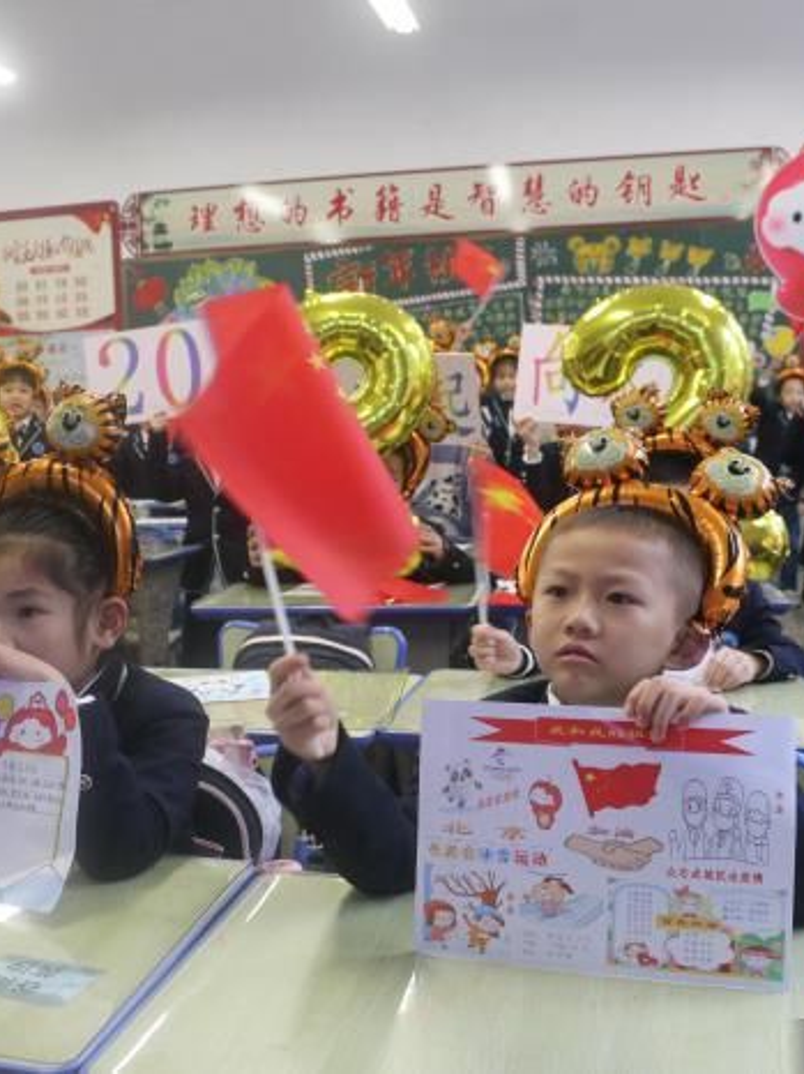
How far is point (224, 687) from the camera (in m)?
2.355
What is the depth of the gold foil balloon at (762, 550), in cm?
280.9
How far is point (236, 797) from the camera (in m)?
1.561
